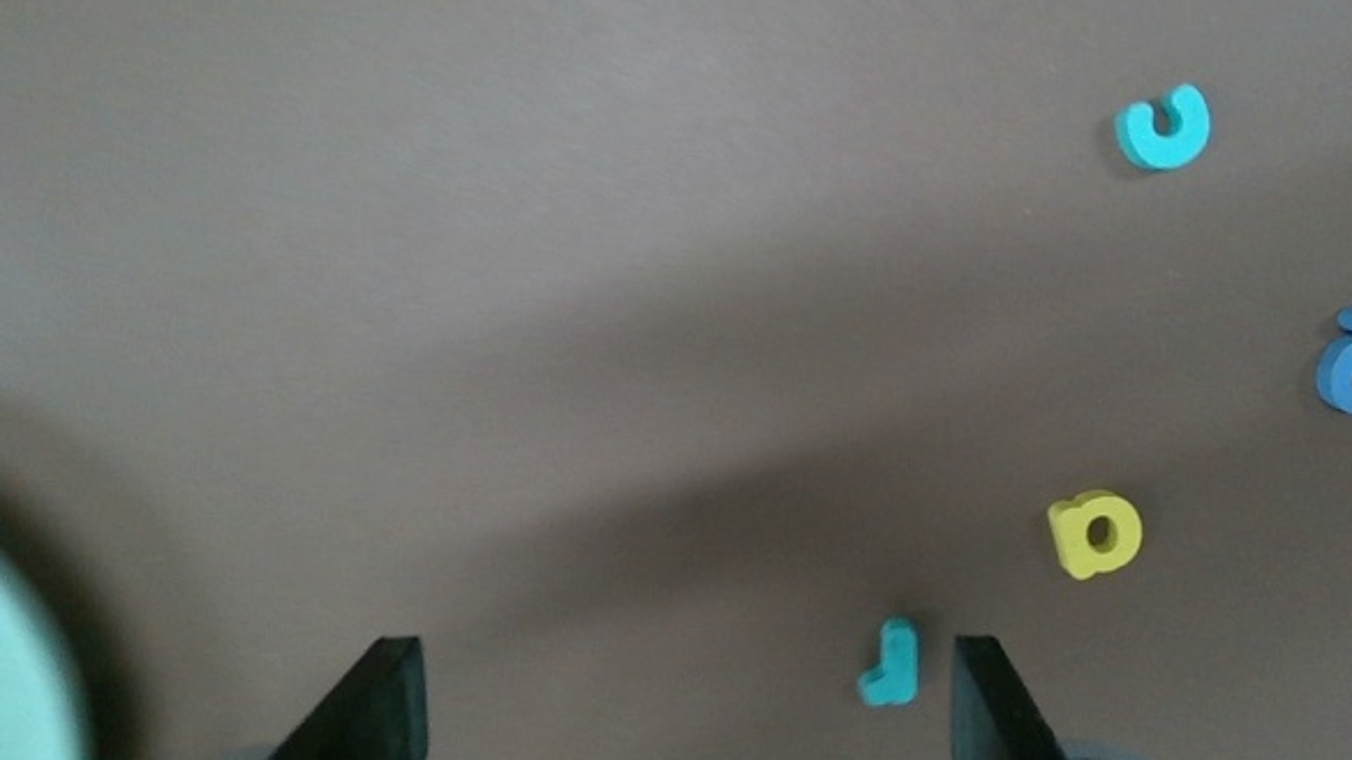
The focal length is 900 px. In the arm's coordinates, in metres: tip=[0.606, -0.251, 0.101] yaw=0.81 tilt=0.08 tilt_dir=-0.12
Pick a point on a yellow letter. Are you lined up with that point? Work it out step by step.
Yellow letter: at (1071, 516)
Spot straight below the gripper: (695, 468)
Offset right in the image ≈ 0.116 m
Offset up in the image ≈ -0.018 m
Image right, in the arm's axes = (cos(yaw), sin(yaw)) = (cos(0.81), sin(0.81)) = (0.689, 0.724)
Image up, in the arm's axes = (-sin(yaw), cos(yaw)) = (-0.724, 0.689)
Move = offset right * image right + offset up * image up = 0.116 * (0.689, 0.724) + (-0.018) * (-0.724, 0.689) = (0.093, 0.072) m
Target = tip + move = (0.606, -0.251) + (0.093, 0.072) = (0.699, -0.179) m
Distance to move = sqrt(0.093^2 + 0.072^2) = 0.118 m
Lined up (within 0.02 m)? 0.118 >= 0.02, so no
